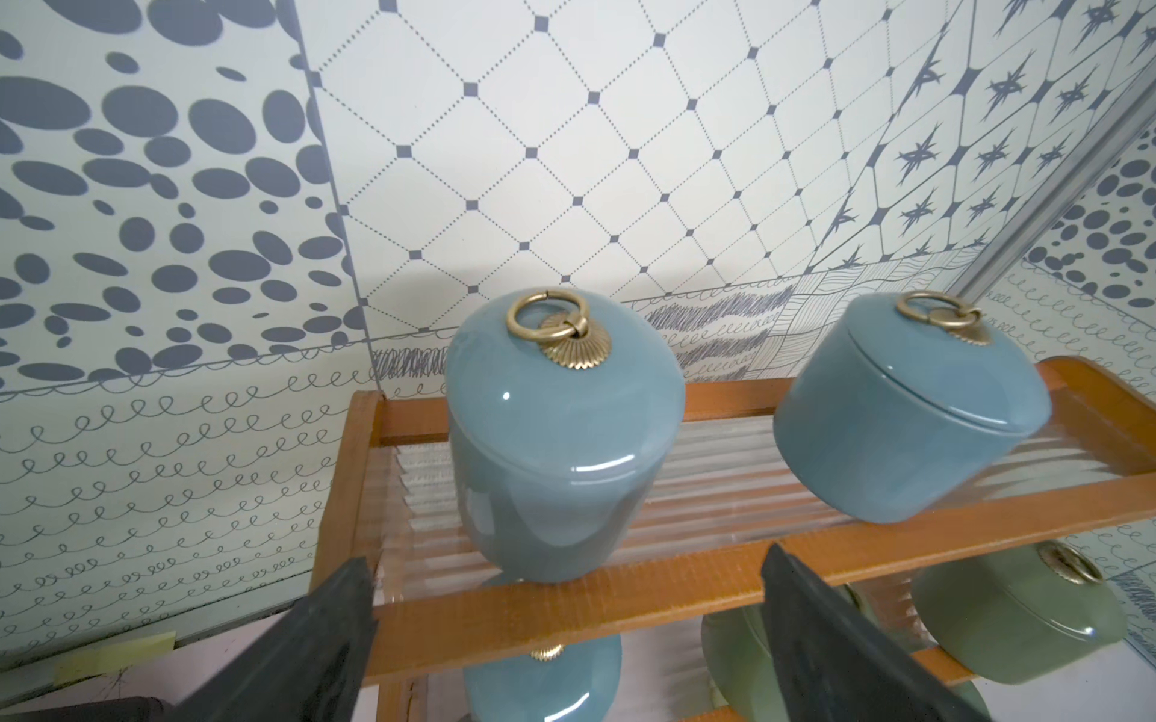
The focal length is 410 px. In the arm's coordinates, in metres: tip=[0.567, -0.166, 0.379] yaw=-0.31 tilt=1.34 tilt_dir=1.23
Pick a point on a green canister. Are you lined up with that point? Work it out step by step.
Green canister: pixel (1017, 610)
Going straight down, the gripper lands at: (533, 706)
Error right in the picture ≈ 0.291 m
Error up in the picture ≈ 0.052 m
Picture right, in the arm's axes = (cos(yaw), sin(yaw)) = (cos(-0.31), sin(-0.31)) = (0.952, -0.305)
Picture up, in the arm's axes = (-sin(yaw), cos(yaw)) = (0.305, 0.952)
Move = error right * picture right + error up * picture up = 0.291 * (0.952, -0.305) + 0.052 * (0.305, 0.952) = (0.293, -0.039) m
Target = tip + move = (0.567, -0.166) + (0.293, -0.039) = (0.860, -0.205) m
Distance to move = sqrt(0.293^2 + (-0.039)^2) = 0.296 m
Lined up (within 0.02 m)? 0.296 >= 0.02, so no
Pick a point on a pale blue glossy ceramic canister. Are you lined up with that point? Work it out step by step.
Pale blue glossy ceramic canister: pixel (917, 394)
Going straight down, the gripper lands at: (533, 706)
Error right in the picture ≈ 0.129 m
Error up in the picture ≈ 0.063 m
Picture right, in the arm's axes = (cos(yaw), sin(yaw)) = (cos(-0.31), sin(-0.31)) = (0.952, -0.305)
Picture up, in the arm's axes = (-sin(yaw), cos(yaw)) = (0.305, 0.952)
Move = error right * picture right + error up * picture up = 0.129 * (0.952, -0.305) + 0.063 * (0.305, 0.952) = (0.142, 0.021) m
Target = tip + move = (0.567, -0.166) + (0.142, 0.021) = (0.709, -0.145) m
Distance to move = sqrt(0.142^2 + 0.021^2) = 0.144 m
Lined up (within 0.02 m)? 0.144 >= 0.02, so no
